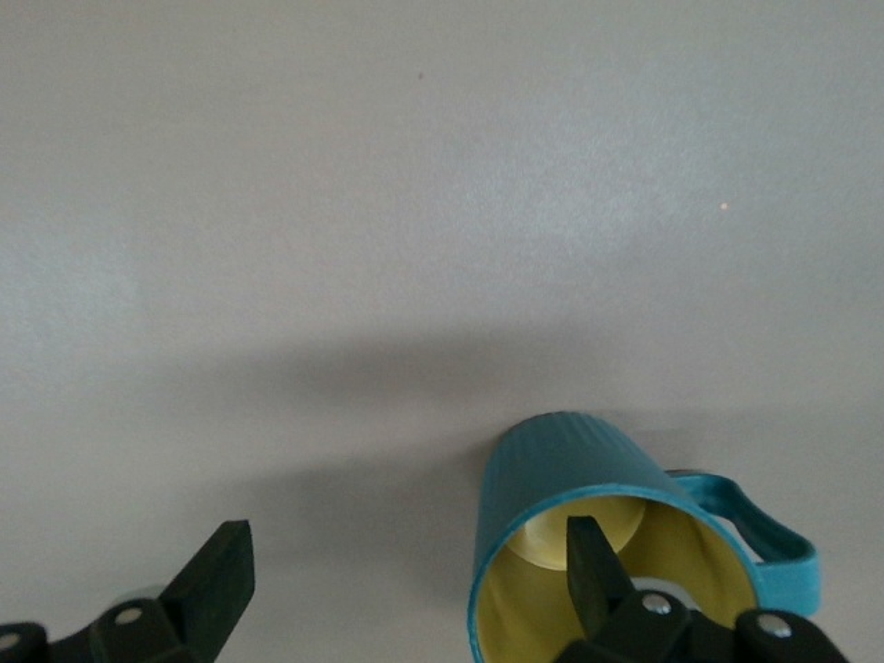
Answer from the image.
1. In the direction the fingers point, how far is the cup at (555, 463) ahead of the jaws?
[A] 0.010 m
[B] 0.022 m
A
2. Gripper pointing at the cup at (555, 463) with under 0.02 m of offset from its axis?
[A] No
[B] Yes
A
